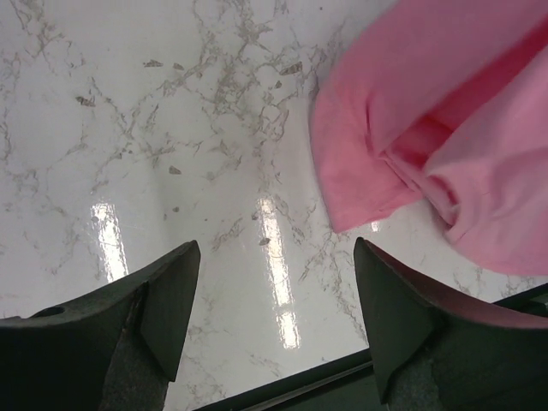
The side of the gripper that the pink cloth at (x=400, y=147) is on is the right.
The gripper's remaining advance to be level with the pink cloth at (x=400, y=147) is eighteen centimetres.
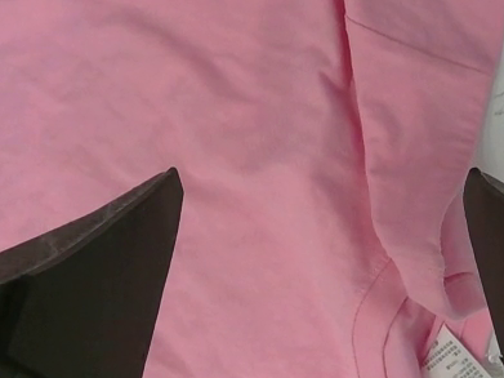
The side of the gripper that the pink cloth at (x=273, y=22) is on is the left.
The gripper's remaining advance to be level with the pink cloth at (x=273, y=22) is sixteen centimetres.
